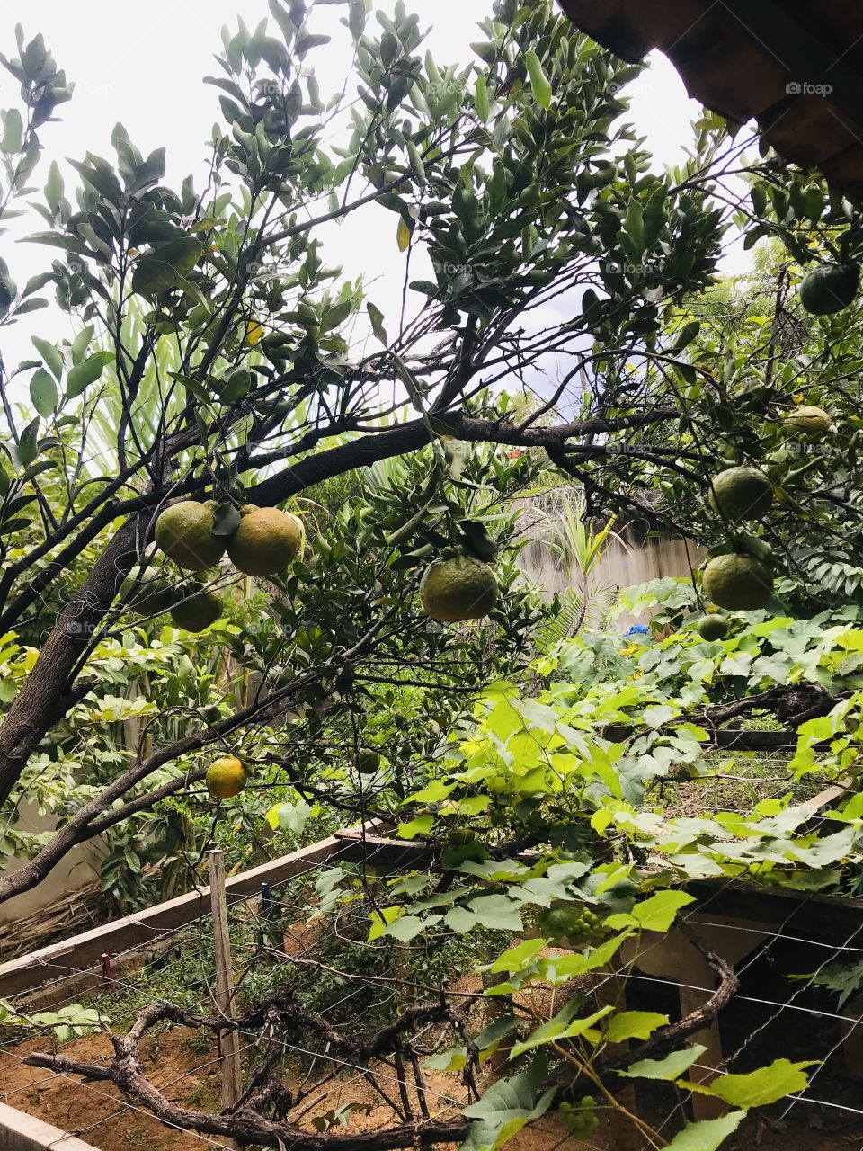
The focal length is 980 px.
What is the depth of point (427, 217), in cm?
229.0
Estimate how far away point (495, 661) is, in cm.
383.9
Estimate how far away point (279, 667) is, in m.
3.10
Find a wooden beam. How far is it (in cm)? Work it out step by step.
Location: (223, 983)
Edges: (217, 847), (233, 1105)
Span in the image = √((233 − 217)² + (1105 − 847)²) = 258 px
Actual span ≈ 90.0 cm
Depth = focal length × actual span / span in the image = 980 × 90.0 / 258 = 341.9 cm
